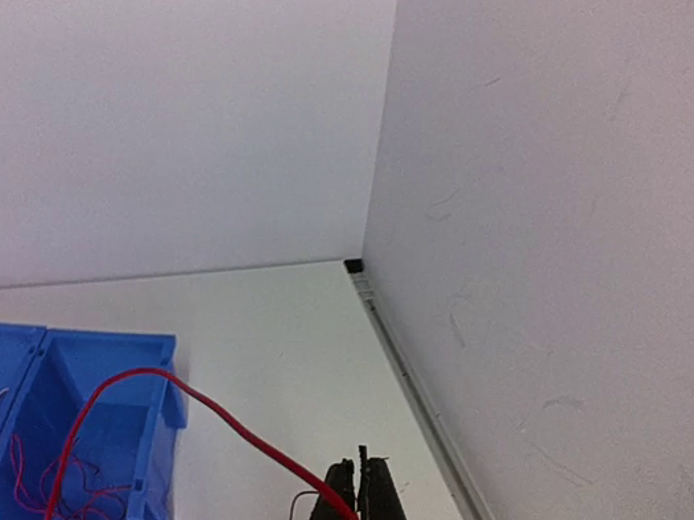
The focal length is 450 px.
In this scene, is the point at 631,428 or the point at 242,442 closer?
the point at 631,428

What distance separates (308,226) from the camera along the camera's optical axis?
721mm

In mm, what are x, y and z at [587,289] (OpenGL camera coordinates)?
(180, -23, -307)

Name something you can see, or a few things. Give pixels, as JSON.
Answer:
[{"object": "red cable", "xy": [230, 421]}]

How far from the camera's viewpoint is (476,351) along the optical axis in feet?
1.503

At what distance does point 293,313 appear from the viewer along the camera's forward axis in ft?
2.140

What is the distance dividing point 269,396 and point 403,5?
531mm

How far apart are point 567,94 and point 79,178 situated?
2.001ft

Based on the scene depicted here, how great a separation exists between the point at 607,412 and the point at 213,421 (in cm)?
40.7

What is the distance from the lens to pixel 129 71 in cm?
50.7

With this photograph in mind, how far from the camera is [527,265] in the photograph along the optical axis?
0.374m

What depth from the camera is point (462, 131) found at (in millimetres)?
452

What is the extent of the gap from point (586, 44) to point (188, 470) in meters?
0.538

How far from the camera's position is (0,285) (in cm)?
61.0

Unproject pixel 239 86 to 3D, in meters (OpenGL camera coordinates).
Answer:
(-0.144, 0.231, -0.564)

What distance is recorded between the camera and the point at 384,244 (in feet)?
2.224

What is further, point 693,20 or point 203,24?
point 203,24

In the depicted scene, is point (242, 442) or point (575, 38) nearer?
point (575, 38)
